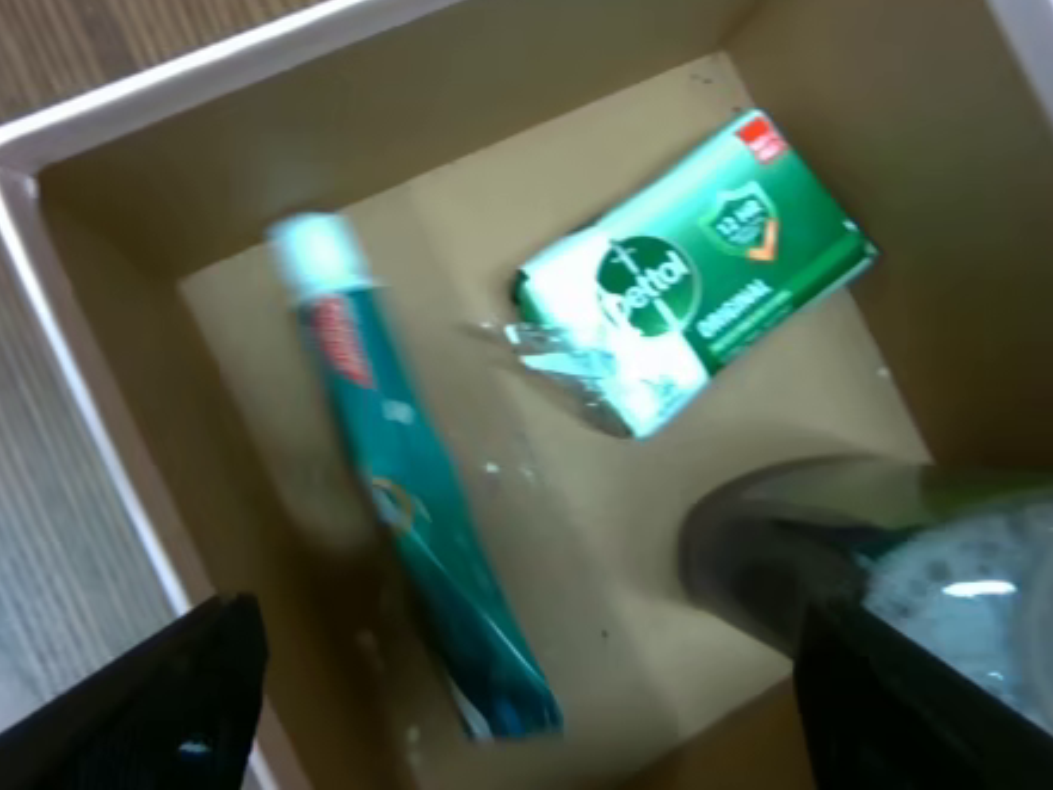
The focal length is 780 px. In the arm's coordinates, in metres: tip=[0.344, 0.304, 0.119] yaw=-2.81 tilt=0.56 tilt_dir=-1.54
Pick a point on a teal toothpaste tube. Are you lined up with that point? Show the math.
Teal toothpaste tube: pixel (399, 457)
Spot straight below the gripper: (447, 535)
Error right in the image ≈ -0.012 m
Error up in the image ≈ 0.019 m
Image right, in the arm's axes = (cos(yaw), sin(yaw)) = (cos(-2.81), sin(-2.81)) = (-0.946, -0.326)
Image up, in the arm's axes = (-sin(yaw), cos(yaw)) = (0.326, -0.946)
Move = error right * image right + error up * image up = -0.012 * (-0.946, -0.326) + 0.019 * (0.326, -0.946) = (0.018, -0.014) m
Goal = tip + move = (0.344, 0.304) + (0.018, -0.014) = (0.362, 0.290) m
Length of the move = sqrt(0.018^2 + (-0.014)^2) = 0.023 m
Lined up (within 0.02 m)? 0.023 >= 0.02, so no
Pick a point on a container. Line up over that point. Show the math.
Container: pixel (459, 106)
Spot straight below the gripper: (447, 535)
Error right in the image ≈ 0.000 m
Error up in the image ≈ 0.102 m
Image right, in the arm's axes = (cos(yaw), sin(yaw)) = (cos(-2.81), sin(-2.81)) = (-0.946, -0.326)
Image up, in the arm's axes = (-sin(yaw), cos(yaw)) = (0.326, -0.946)
Move = error right * image right + error up * image up = 0.000 * (-0.946, -0.326) + 0.102 * (0.326, -0.946) = (0.033, -0.096) m
Goal = tip + move = (0.344, 0.304) + (0.033, -0.096) = (0.377, 0.208) m
Length of the move = sqrt(0.033^2 + (-0.096)^2) = 0.102 m
Lined up before the move (within 0.02 m)? 0.102 >= 0.02, so no
